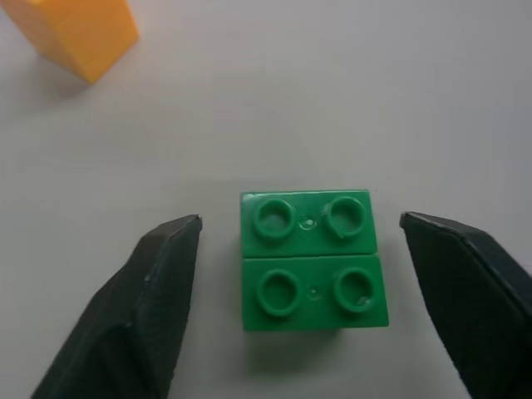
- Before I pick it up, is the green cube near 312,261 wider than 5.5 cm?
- Nope
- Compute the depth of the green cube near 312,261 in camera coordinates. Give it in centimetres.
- Somewhere near 9 cm.
